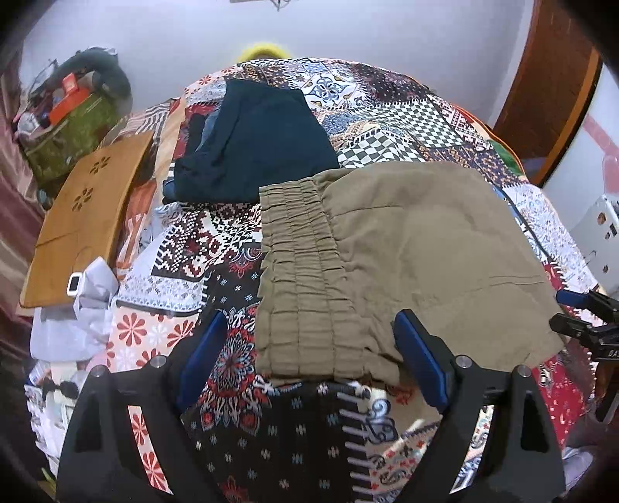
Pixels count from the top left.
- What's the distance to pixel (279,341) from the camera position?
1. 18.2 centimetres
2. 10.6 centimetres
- 2. 10.6 centimetres
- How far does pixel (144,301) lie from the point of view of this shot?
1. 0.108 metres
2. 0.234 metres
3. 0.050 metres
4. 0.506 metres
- 2. 0.234 metres
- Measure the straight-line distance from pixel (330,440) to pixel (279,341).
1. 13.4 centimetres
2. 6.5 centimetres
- 2. 6.5 centimetres
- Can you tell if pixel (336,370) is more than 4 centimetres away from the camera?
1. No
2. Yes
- 2. Yes
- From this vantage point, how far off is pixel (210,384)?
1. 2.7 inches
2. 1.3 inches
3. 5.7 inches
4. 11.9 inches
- 3. 5.7 inches
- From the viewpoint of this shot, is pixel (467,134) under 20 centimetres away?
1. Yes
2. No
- 2. No
